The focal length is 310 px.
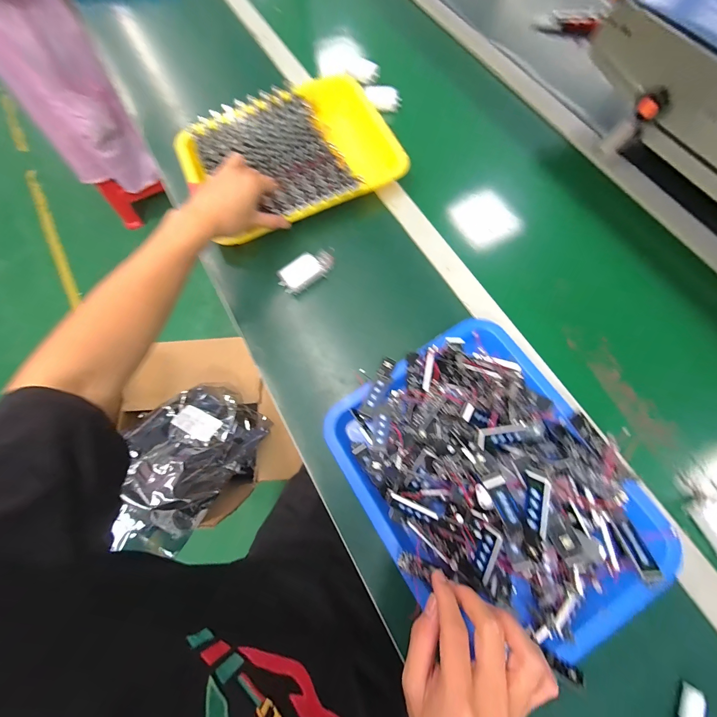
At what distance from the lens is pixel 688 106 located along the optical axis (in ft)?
1.39

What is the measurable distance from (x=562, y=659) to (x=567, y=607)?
5.4cm

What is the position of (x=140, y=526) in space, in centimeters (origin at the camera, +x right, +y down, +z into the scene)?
(-33.6, 25.8, 47.7)

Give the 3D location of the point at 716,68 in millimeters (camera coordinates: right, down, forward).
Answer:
(448, -363, 389)

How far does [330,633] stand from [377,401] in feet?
0.93

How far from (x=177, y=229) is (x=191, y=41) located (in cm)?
93.5

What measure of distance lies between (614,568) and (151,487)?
64.6 cm

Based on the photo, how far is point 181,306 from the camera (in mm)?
1133

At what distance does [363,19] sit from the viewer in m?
1.33

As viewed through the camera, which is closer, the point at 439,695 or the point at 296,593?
the point at 439,695

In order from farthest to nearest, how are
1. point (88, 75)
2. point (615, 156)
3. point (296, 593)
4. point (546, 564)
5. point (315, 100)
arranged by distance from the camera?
point (88, 75), point (315, 100), point (615, 156), point (296, 593), point (546, 564)

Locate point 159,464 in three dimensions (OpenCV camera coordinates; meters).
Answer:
(-0.361, 0.192, 0.562)

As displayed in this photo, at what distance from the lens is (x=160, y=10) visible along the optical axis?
0.81 metres

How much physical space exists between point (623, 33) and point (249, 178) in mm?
542

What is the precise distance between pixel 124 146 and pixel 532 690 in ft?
5.59

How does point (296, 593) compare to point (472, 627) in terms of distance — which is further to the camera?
point (296, 593)

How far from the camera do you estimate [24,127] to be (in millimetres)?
1647

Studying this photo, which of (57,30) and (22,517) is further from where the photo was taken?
(57,30)

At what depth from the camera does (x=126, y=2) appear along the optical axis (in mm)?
785

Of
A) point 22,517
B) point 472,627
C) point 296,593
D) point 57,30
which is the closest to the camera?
point 22,517

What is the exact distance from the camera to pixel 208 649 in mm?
240

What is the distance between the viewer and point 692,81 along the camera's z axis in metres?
0.41

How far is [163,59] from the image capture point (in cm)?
88.7
